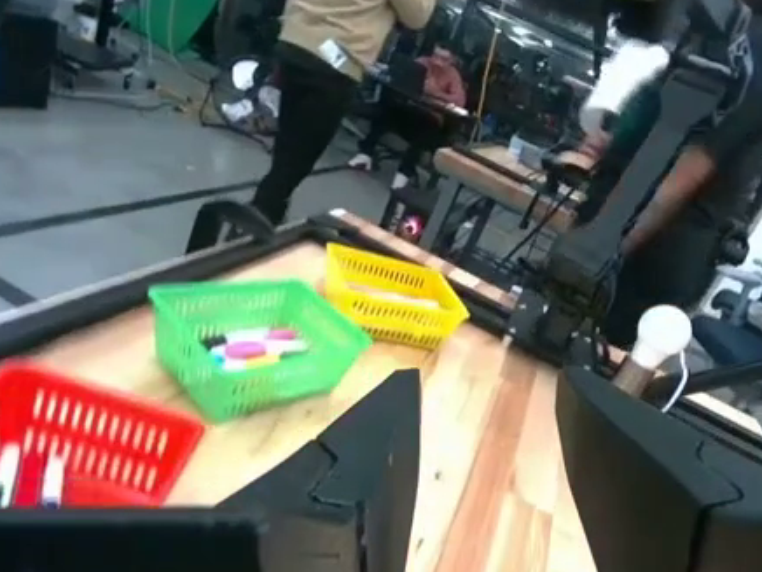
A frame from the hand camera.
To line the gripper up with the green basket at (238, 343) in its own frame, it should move 18.7 centimetres left and 14.9 centimetres down.
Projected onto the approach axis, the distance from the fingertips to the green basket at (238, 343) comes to 34.8 centimetres.
